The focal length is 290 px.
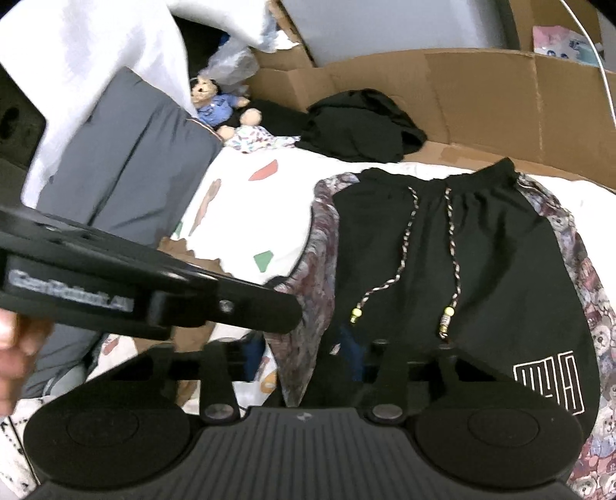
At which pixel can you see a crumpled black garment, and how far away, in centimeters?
(362, 123), 55.9 centimeters

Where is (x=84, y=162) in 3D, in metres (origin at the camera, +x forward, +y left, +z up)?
(0.557, 0.585, 0.261)

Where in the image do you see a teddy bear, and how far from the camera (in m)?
(216, 104), 0.778 m

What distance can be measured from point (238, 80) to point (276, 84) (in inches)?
4.63

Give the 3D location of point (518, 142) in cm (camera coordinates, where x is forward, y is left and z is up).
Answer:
(38.9, -39.4, 22.0)

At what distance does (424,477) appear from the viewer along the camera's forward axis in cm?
3.6

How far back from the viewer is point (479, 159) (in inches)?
18.25

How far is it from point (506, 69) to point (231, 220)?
0.64 m

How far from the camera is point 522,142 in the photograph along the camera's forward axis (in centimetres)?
38.1

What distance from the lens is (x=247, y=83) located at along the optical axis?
0.80 metres

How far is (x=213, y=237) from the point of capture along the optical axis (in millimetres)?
661

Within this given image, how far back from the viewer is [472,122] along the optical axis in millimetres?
439

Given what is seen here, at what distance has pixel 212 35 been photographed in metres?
0.73

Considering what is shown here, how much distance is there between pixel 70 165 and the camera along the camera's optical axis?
0.54 m

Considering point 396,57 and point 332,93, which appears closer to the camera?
point 396,57

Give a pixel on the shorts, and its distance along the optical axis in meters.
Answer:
(481, 262), 0.321 meters

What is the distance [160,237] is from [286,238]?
1.327 feet

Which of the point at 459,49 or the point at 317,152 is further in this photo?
the point at 317,152

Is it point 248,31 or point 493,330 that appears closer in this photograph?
point 493,330

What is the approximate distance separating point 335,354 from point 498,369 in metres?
0.20
